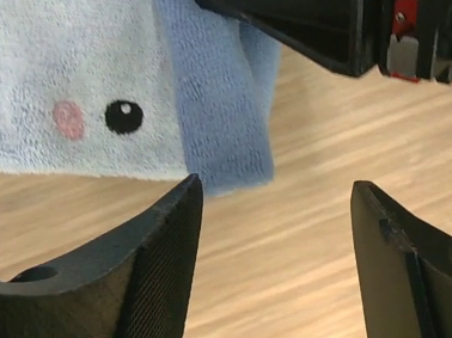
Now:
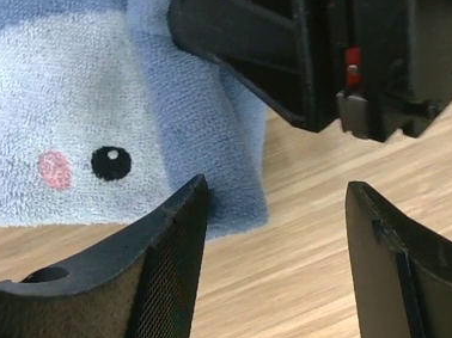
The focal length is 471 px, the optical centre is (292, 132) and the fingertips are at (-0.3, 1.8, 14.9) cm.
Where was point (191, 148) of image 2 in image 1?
[209, 102]
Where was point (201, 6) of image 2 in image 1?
out of view
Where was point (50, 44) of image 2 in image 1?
out of view
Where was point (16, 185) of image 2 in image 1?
[30, 132]
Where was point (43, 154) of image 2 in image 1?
[59, 103]
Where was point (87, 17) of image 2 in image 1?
out of view
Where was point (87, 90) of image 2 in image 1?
[108, 41]
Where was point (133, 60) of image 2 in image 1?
[153, 15]
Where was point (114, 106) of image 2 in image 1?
[131, 60]
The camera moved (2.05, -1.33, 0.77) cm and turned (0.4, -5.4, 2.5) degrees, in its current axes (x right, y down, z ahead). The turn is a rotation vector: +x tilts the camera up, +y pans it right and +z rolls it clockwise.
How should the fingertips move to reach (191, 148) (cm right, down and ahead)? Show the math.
In image 1: (209, 102)
Lens distortion: small
Without the rotation = (209, 102) rotated by (-0.4, 5.4, -2.5) degrees = (253, 108)
Parallax in x = 253 − 191 = 62 px
Pixels from centre = 253 − 292 = -39 px
Depth = (focal length × move right − pixels from centre × move ahead) / parallax = (471 × 2.05 − (-39) × 0.77) / 62 = (965.55 − (-30.03)) / 62 = 995.58 / 62 = 16.1 cm
Right of the camera = (x − centre x) × depth / focal length = (191 − 292) × 16.1 / 471 = -3.5 cm
Down from the camera = (y − centre y) × depth / focal length = (148 − 132) × 16.1 / 471 = 0.5 cm
Offset = (right, down, depth) − fingertips = (-3.5, 0.5, 16.1) − (-0.3, 1.8, 14.9) = (-3.2, -1.3, 1.2) cm
Is that point where the fingertips would close? no
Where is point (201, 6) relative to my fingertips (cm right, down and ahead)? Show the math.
In image 1: out of view, so can't triangulate
Depth ≈ 13.6 cm
Right of the camera = (x − centre x) × depth / focal length = (201 − 292) × 13.6 / 471 = -2.6 cm
Down from the camera = (y − centre y) × depth / focal length = (6 − 132) × 13.6 / 471 = -3.6 cm
Offset = (right, down, depth) − fingertips = (-2.6, -3.6, 13.6) − (-0.3, 1.8, 14.9) = (-2.3, -5.4, -1.3) cm
Is that point where the fingertips would close? no
